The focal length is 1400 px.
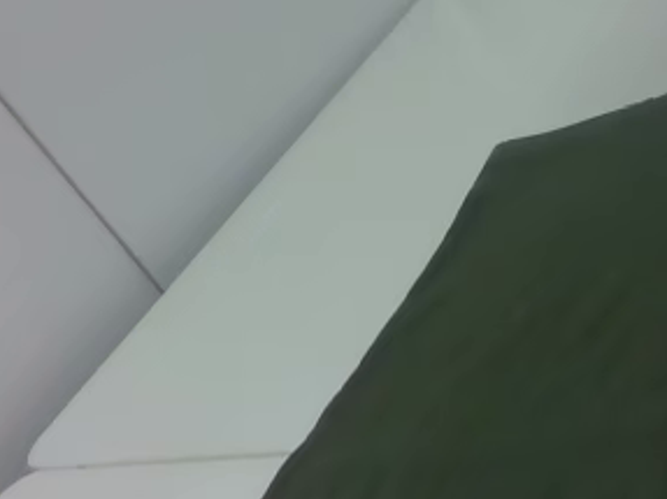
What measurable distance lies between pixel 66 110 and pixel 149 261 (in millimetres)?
124

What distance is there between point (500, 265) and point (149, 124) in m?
0.41

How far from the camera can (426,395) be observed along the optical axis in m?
0.64

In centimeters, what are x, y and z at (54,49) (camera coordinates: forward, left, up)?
(98.7, 19.4, 14.0)

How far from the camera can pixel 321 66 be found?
3.706 feet

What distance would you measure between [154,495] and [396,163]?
0.29m

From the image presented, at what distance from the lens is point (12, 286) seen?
3.152 feet

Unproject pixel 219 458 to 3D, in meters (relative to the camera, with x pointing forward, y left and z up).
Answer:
(0.729, 0.059, -0.108)

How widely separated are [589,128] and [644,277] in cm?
18.2

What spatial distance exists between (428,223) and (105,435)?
0.23 meters

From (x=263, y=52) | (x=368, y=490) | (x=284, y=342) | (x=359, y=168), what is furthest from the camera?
(x=263, y=52)

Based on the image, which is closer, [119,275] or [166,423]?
[166,423]

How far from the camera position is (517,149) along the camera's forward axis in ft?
2.66

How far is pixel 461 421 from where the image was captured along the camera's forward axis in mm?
605

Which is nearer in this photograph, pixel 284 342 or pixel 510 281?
pixel 510 281

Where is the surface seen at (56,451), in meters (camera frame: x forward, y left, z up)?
(0.881, 0.171, -0.125)

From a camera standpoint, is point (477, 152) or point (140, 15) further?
point (140, 15)

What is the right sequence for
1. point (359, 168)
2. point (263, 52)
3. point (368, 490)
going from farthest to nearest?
1. point (263, 52)
2. point (359, 168)
3. point (368, 490)

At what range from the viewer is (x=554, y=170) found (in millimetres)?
754

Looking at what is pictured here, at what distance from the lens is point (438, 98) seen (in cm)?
96.4

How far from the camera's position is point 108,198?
1.01 meters

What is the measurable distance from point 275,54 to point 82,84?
172 mm

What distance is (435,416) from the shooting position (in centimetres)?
62.2
